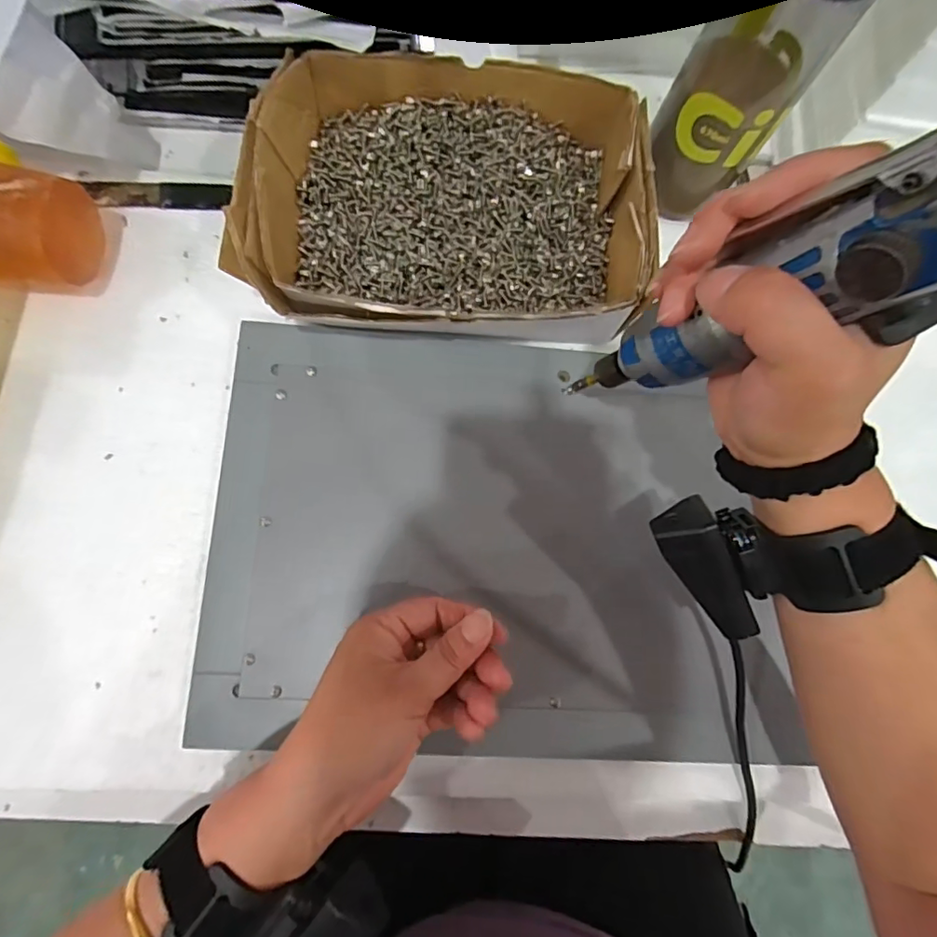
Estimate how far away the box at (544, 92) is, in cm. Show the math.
Edges: (234, 180), (659, 216)
Actual span: about 27.3 cm
Span in the image = sqrt((659 - 234)^2 + (216 - 180)^2) = 427 px
Focal length: about 530 px
Depth = focal length * actual span / span in the image = 530 * 27.3 / 427 = 33.9 cm
